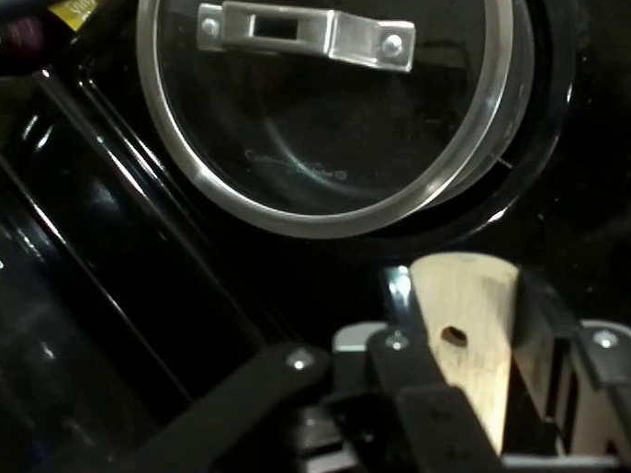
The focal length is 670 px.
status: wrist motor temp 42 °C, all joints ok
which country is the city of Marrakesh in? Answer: Morocco
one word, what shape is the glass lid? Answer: Round
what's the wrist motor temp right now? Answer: 42 °C
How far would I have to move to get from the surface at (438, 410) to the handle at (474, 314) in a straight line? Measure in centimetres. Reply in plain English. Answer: Just about 7.3 centimetres.
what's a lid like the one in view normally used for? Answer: Covering a pot while cooking
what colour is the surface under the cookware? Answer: The surface is black.
